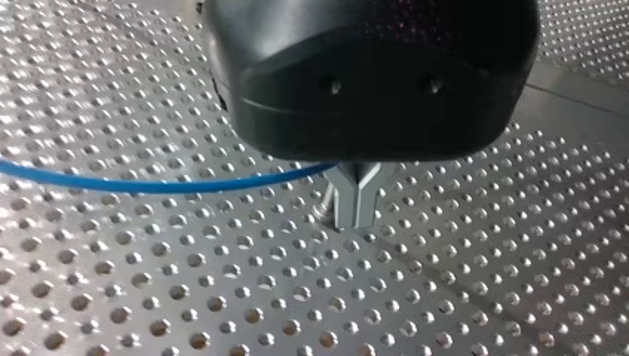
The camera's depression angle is 47°.
